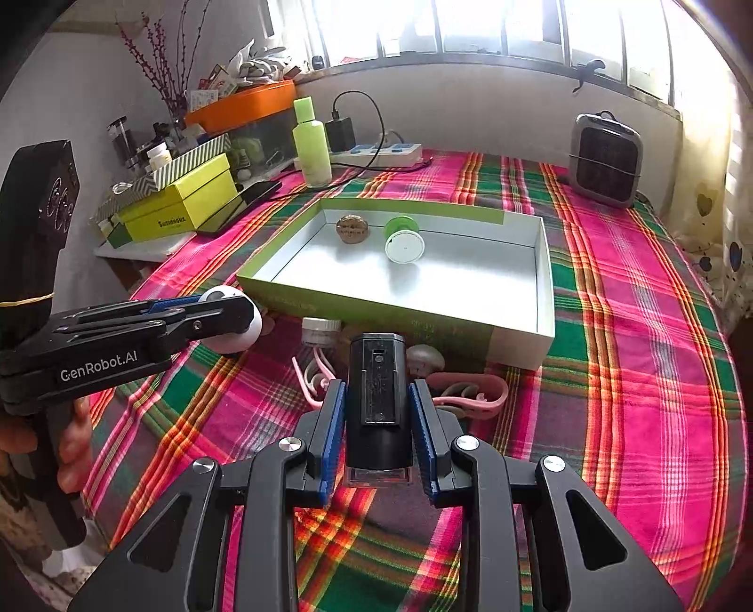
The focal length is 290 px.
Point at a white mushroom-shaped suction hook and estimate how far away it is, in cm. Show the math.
Pixel: (424, 360)
Edges: (418, 345), (429, 374)
Size in the image = sqrt((429 - 418)^2 + (374 - 345)^2) = 31 px
Actual size ≈ 1.8 cm
Depth = focal length * actual size / size in the image = 290 * 1.8 / 31 = 16.8 cm
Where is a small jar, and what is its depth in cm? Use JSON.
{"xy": [160, 156], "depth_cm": 35.1}
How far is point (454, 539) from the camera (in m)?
0.108
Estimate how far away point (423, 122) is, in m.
0.541
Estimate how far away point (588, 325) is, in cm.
17.9
